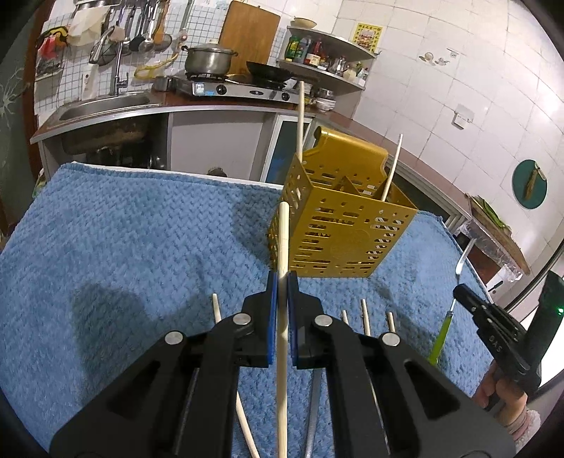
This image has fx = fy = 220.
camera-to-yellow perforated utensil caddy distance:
22 centimetres
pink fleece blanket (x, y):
not in frame
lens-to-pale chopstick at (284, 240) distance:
13 centimetres
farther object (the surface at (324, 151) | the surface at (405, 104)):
the surface at (405, 104)
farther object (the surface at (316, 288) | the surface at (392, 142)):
the surface at (392, 142)
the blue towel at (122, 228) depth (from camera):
23 centimetres
